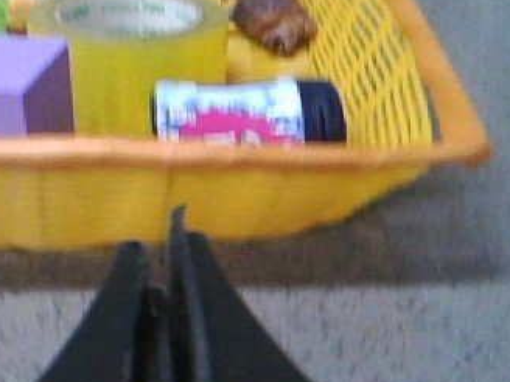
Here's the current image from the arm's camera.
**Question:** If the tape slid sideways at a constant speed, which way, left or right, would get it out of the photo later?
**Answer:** Right

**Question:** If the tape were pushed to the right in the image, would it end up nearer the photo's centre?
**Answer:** Yes

